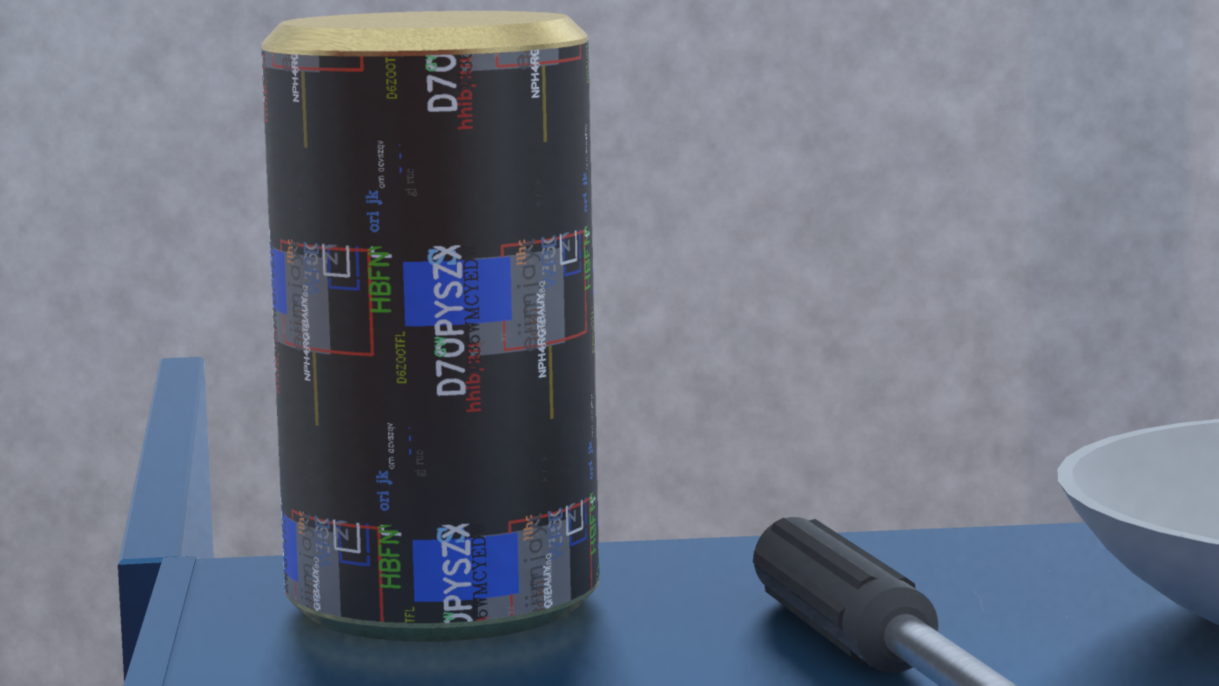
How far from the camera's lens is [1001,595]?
21.46 inches

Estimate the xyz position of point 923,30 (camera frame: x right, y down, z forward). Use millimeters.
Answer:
(479, -478, 3974)

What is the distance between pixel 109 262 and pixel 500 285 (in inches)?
152.21

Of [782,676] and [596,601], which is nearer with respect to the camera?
[782,676]

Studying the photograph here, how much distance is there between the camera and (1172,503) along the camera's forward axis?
558 mm

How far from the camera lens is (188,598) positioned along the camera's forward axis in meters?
0.555

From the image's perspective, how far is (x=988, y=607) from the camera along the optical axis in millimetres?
537

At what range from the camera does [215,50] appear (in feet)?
13.738

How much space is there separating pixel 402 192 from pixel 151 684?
0.105 meters

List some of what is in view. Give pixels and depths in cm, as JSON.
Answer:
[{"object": "can", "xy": [433, 319], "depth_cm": 50.4}]

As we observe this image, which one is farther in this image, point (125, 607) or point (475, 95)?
point (125, 607)

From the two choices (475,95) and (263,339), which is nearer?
(475,95)

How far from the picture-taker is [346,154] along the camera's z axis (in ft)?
1.645

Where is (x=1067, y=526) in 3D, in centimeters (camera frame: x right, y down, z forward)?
(10.6, 4.2, 60.0)

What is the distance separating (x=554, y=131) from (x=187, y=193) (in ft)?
12.453

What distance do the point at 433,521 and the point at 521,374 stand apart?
0.034 m

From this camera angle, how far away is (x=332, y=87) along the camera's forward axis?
0.500 m

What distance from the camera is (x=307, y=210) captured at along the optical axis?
0.509 metres
